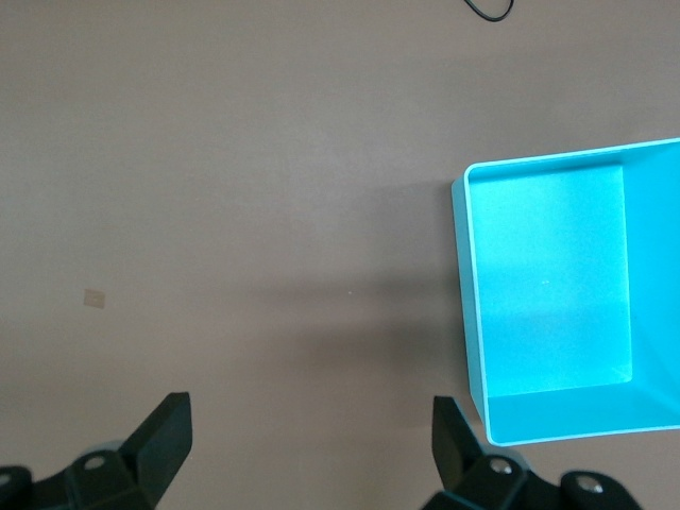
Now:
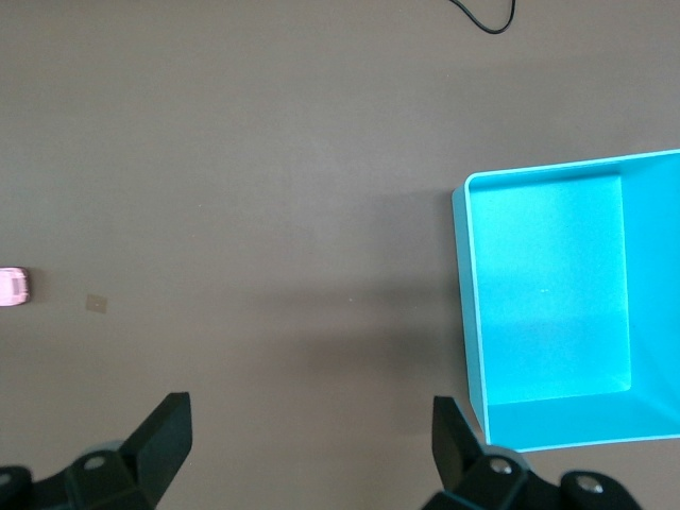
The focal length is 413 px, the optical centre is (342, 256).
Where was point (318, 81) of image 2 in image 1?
[315, 71]
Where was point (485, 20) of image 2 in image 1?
[484, 8]
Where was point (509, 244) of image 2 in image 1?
[509, 236]
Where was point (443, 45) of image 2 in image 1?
[442, 33]
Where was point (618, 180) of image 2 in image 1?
[620, 169]
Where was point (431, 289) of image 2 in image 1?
[431, 281]
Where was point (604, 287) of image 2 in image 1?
[605, 278]
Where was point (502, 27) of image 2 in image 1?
[501, 14]
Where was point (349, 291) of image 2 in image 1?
[348, 284]
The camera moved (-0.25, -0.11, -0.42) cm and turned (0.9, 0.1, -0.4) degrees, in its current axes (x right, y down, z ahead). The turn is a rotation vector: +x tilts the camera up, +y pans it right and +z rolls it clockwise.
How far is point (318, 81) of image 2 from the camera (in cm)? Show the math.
Same point in image 1: (315, 71)
Lens distortion: small
With the camera's turn undone = (315, 71) rotated by (-0.9, -0.1, 0.4) degrees = (316, 79)
Disparity in x = 316 - 318 = -2 px, too small to triangulate
Estimated depth ≈ 53.1 cm
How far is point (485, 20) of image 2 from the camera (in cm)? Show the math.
Same point in image 1: (484, 8)
Lens distortion: small
With the camera's turn undone = (484, 8) rotated by (-0.9, -0.1, 0.4) degrees = (484, 18)
Disparity in y = 18 - 20 = -2 px, too small to triangulate
Estimated depth ≈ 51.9 cm
